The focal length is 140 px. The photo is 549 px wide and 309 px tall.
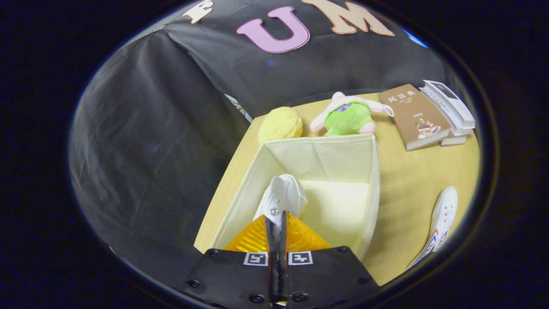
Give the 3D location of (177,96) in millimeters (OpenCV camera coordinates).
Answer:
(-528, -380, 527)

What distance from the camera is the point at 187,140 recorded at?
0.60 meters

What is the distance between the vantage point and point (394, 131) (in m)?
0.29

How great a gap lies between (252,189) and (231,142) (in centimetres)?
65.2

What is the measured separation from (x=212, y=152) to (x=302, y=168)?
0.59 m

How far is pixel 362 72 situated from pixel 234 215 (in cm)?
77.9

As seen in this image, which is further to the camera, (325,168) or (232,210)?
(325,168)

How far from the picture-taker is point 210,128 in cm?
70.6

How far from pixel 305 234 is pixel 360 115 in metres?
0.33

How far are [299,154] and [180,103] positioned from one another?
2.303ft

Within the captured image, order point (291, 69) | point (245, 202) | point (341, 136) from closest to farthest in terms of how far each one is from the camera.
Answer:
point (341, 136) < point (245, 202) < point (291, 69)

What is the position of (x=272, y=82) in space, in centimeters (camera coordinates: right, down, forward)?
(-3.0, -47.4, 64.5)

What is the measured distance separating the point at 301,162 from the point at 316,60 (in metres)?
0.58

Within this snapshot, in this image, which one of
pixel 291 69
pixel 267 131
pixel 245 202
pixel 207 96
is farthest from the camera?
pixel 207 96

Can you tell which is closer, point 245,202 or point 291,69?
point 245,202

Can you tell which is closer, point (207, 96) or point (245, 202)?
point (245, 202)

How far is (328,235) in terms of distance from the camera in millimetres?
238

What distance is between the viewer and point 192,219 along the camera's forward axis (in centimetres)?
58.6

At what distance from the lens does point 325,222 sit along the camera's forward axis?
0.26 metres

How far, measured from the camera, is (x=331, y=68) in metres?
0.49

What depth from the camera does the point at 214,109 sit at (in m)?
0.71

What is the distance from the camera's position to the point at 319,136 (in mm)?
436

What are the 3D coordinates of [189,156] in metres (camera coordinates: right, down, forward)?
(-0.446, -0.017, 0.616)
